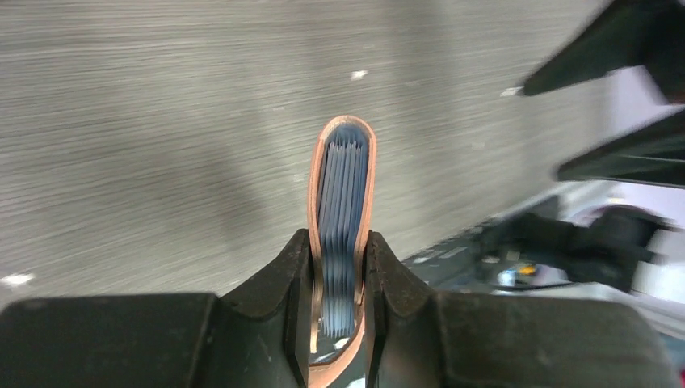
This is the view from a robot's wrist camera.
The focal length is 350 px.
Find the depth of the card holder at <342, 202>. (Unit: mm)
130 millimeters
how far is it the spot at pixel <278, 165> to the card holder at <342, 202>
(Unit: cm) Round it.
16 centimeters
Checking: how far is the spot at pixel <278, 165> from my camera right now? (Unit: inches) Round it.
11 inches
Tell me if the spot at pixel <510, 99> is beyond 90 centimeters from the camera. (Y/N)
N
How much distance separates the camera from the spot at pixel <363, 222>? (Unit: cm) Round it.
13 centimeters
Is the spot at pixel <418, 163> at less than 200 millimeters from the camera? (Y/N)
N
